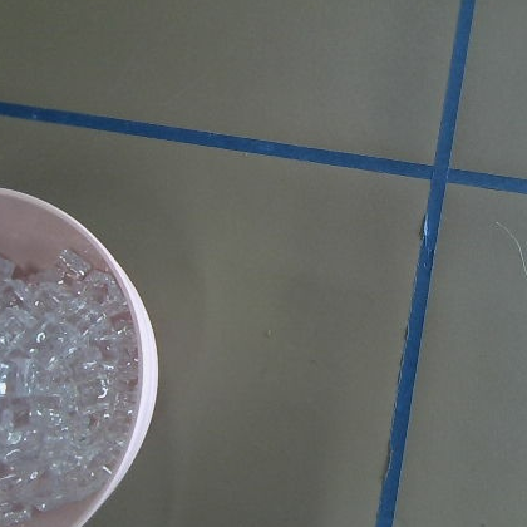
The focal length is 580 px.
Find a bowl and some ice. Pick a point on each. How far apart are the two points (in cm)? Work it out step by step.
Bowl: pixel (9, 221), depth ≈ 33.1 cm
Ice: pixel (42, 349), depth ≈ 34.1 cm
Gap in the image plane ≈ 7.5 cm
Depth gap = 34.1 − 33.1 = 1.0 cm
Distance = √(gap in the image plane² + depth gap²) = √(7.5² + 1.0²) = 7.6 cm
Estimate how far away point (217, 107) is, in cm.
40.9
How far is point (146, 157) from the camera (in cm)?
40.5
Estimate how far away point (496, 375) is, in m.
0.375
